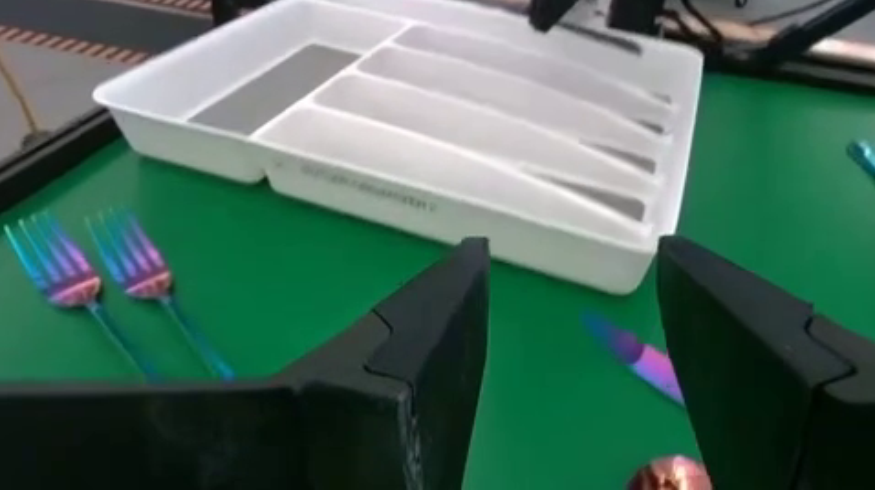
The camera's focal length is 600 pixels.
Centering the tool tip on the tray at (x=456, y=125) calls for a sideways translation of six centimetres left.
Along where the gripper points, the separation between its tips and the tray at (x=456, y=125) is thirty-four centimetres.
